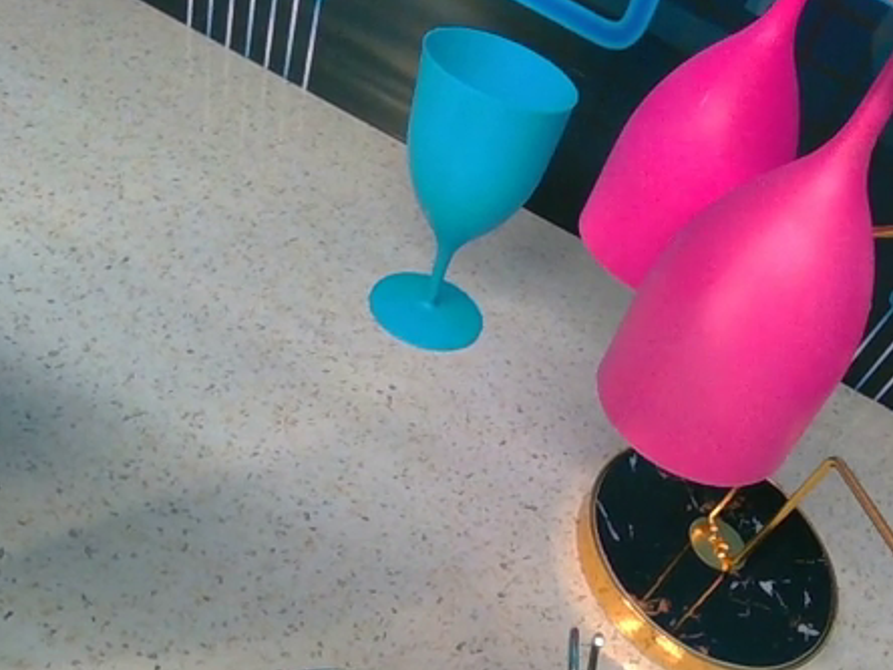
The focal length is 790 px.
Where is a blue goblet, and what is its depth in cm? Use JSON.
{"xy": [465, 157], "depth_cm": 39.8}
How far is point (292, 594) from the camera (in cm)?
35.4
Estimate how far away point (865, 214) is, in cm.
24.2
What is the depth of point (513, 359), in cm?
51.7
